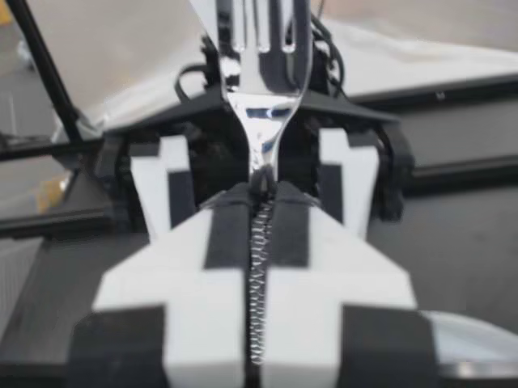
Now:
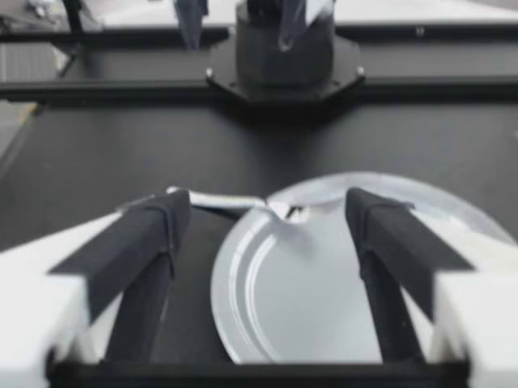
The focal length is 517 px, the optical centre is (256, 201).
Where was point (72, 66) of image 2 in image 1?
[75, 185]
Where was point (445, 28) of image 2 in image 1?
[468, 89]
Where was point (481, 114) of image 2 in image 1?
out of view
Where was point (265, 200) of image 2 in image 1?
hidden
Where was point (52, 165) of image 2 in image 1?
[64, 323]
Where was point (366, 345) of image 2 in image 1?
out of view
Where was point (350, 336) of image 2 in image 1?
out of view
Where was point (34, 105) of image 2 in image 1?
[42, 240]
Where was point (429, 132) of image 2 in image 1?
[472, 232]
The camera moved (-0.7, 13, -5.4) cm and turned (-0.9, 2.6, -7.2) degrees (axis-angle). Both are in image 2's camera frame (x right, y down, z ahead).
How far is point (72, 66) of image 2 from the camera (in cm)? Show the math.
Same point in image 1: (75, 185)
Lens distortion: small
Without the rotation = (75, 185) rotated by (0.9, -2.6, 7.2) degrees = (52, 152)
Disparity in y = 152 − 66 = 86 px
Pixels from centre = 152 − 201 = -49 px
Depth = (focal length × move down − pixels from centre × move ahead) ÷ disparity = (517 × 13 − (-49) × (-5.4)) ÷ 86 = (6721 − 264.6) ÷ 86 = 6456.4 ÷ 86 = 75.1 cm
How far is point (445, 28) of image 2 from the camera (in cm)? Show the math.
Same point in image 1: (468, 89)
Lens distortion: small
Without the rotation = (468, 89) rotated by (0.9, -2.6, 7.2) degrees = (454, 108)
Disparity in y = 108 − 28 = 80 px
Pixels from centre = 108 − 201 = -93 px
Depth = (focal length × move down − pixels from centre × move ahead) ÷ disparity = (517 × 13 − (-93) × (-5.4)) ÷ 80 = (6721 − 502.2) ÷ 80 = 6218.8 ÷ 80 = 77.7 cm
